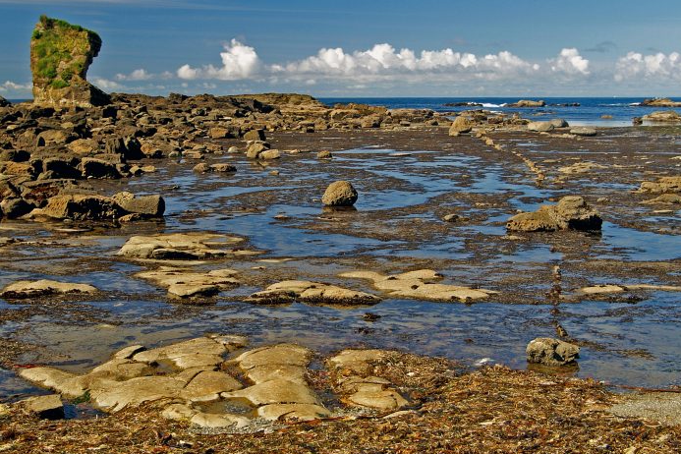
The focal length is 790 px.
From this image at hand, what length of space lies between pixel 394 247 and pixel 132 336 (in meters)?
8.54

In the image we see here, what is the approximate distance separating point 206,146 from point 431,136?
21550 mm

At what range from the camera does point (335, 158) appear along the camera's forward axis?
1734 inches

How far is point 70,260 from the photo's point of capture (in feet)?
55.3

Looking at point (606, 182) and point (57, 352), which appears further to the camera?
point (606, 182)

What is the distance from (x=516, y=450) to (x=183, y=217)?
17725 mm

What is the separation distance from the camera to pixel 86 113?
224ft

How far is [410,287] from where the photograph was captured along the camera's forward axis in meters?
14.0

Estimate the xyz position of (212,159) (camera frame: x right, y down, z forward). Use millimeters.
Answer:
(-7093, -3737, 43590)

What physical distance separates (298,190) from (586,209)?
12253 mm

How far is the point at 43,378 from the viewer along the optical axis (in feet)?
30.6

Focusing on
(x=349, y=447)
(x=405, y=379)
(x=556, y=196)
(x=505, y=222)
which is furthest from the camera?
(x=556, y=196)

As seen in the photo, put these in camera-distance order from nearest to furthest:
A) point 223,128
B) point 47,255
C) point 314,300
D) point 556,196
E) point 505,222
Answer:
point 314,300
point 47,255
point 505,222
point 556,196
point 223,128

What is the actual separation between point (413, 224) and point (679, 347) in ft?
37.5

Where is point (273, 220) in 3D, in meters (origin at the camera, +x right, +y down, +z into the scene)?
(-1.93, -0.18, 22.70)

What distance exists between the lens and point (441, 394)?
8867 mm

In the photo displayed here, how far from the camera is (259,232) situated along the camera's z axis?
67.9ft

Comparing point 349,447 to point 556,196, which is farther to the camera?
point 556,196

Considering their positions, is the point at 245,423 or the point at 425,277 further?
the point at 425,277

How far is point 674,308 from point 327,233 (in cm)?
968

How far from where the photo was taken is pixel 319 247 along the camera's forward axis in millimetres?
18647

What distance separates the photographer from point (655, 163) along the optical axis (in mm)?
39388

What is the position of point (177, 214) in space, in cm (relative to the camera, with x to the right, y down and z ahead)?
(-500, -38, 2401)
